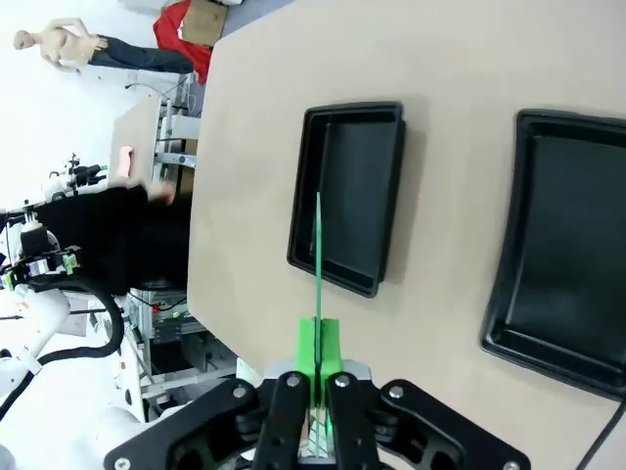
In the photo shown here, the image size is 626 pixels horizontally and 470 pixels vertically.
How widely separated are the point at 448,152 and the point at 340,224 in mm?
150

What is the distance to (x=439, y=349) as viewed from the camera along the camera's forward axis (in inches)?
12.16

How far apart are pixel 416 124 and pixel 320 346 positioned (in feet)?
0.884

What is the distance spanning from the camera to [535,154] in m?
0.237

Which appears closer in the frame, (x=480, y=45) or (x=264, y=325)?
(x=480, y=45)

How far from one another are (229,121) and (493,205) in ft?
1.562

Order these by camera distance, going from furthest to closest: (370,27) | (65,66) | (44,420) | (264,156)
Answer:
(65,66)
(44,420)
(264,156)
(370,27)

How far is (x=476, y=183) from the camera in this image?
281 mm

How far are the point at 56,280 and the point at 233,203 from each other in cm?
35.9

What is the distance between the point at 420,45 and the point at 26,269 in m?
0.606

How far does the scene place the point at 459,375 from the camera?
0.956 feet

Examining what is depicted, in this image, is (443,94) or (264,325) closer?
(443,94)

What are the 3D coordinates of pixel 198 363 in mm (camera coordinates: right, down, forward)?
(-820, 853, 2307)

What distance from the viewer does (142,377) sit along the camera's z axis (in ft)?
5.925

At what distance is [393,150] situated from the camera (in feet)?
1.006

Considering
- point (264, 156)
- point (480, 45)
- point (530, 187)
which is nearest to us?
point (530, 187)

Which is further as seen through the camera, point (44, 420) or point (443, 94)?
point (44, 420)

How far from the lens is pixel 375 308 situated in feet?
1.201

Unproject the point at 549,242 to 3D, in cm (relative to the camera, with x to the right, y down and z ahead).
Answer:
(18.6, -0.1, 23.2)

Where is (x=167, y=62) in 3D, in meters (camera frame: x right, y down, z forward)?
(-1.201, -1.503, 2.450)

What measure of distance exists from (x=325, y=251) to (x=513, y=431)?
28.6cm

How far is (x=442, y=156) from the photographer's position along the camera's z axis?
304 millimetres

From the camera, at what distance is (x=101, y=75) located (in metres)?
2.439
